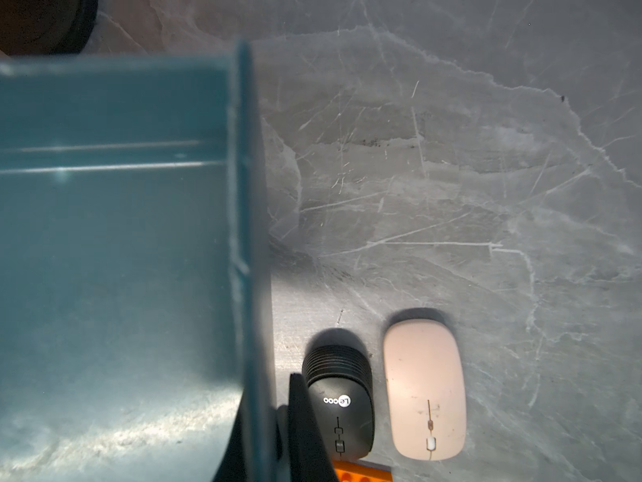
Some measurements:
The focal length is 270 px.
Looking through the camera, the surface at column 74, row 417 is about 10.8 centimeters away.
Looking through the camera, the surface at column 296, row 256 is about 23.4 centimeters away.
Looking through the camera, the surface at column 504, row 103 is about 21.2 centimeters away.
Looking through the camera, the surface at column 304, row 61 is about 21.3 centimeters away.
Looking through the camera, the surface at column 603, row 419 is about 24.1 centimeters away.
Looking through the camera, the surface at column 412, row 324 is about 22.6 centimeters away.
